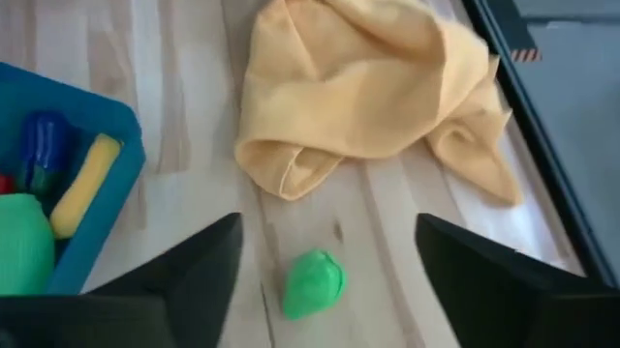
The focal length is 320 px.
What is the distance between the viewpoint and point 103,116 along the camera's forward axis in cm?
25.7

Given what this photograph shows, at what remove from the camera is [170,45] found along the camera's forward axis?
33.8cm

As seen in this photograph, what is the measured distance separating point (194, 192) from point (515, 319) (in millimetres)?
276

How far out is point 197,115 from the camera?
32.0cm

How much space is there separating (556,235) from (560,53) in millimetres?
2076

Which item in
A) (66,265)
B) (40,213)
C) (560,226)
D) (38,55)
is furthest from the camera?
(560,226)

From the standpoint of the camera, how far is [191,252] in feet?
0.24

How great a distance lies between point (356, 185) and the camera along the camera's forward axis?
13.11 inches

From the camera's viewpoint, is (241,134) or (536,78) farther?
(536,78)

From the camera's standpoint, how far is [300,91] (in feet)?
1.04

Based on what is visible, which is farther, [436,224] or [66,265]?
[66,265]

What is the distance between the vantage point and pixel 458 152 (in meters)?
0.36

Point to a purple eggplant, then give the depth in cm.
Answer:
(43, 145), 24.8 cm

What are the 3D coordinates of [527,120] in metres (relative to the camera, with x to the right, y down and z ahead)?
(0.284, -0.068, 0.404)

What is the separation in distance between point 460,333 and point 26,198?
282 millimetres

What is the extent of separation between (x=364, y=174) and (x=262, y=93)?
0.14 metres

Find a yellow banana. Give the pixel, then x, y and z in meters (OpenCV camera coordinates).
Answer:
[86,184], at (-0.177, 0.009, 0.250)

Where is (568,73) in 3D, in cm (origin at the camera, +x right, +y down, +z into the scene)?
(151.9, -57.8, 182.1)

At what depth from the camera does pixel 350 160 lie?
1.118 ft
